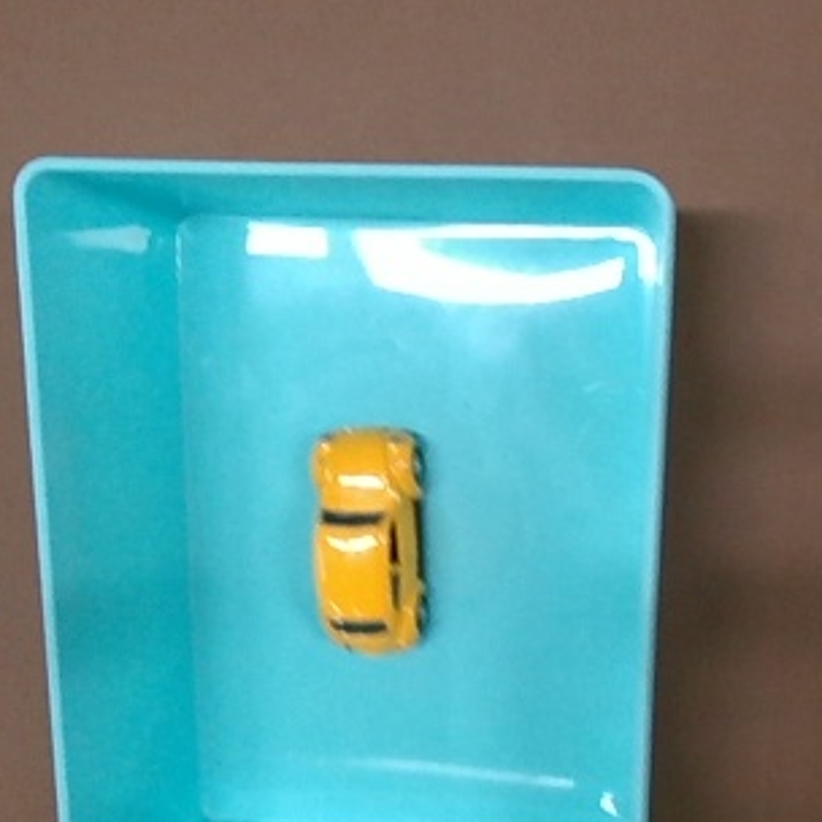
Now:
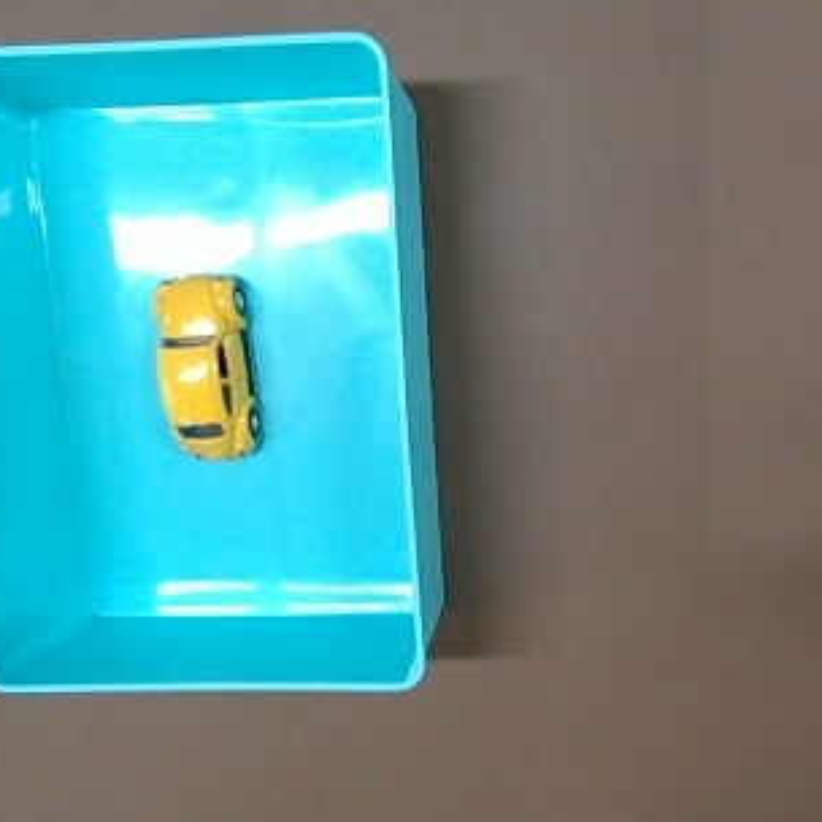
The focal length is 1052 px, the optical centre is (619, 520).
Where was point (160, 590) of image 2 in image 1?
[287, 799]
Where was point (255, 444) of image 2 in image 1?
[421, 638]
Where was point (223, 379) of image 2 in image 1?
[392, 565]
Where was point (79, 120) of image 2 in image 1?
[237, 230]
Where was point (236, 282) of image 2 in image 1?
[415, 442]
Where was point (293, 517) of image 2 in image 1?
[457, 726]
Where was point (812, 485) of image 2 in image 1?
out of view
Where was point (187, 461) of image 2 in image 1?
[335, 651]
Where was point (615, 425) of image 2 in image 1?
out of view
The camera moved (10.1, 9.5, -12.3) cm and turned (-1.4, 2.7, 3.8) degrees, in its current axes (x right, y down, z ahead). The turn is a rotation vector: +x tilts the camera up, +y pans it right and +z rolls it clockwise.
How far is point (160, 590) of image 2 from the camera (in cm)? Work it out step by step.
In image 1: (287, 799)
Lens distortion: small
Corrected for the turn = (287, 799) rotated by (1.4, -2.7, -3.8) degrees = (253, 799)
Shift in y = 799 - 590 = 209 px
Pixels from centre = 799 - 520 = 279 px
Depth = (focal length · move down - pixels from centre · move ahead) / shift = (1052 · 9.5 - 279 · (-12.3)) / 209 = (9994 - (-3431.7)) / 209 = 13425.7 / 209 = 64.2 cm
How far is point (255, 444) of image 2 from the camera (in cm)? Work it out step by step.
In image 1: (421, 638)
Lens distortion: small
Corrected for the turn = (421, 638) rotated by (1.4, -2.7, -3.8) degrees = (377, 628)
Shift in y = 628 - 444 = 184 px
Pixels from centre = 628 - 520 = 108 px
Depth = (focal length · move down - pixels from centre · move ahead) / shift = (1052 · 9.5 - 108 · (-12.3)) / 184 = (9994 - (-1328.4)) / 184 = 11322.4 / 184 = 61.5 cm
